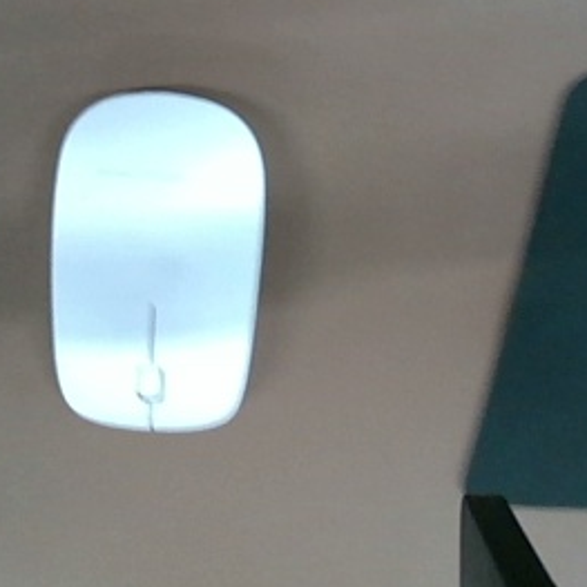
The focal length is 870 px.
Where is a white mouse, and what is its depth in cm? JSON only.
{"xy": [161, 291], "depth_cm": 25.1}
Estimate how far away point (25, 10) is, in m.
0.234
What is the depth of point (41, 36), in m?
0.237
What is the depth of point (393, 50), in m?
0.243
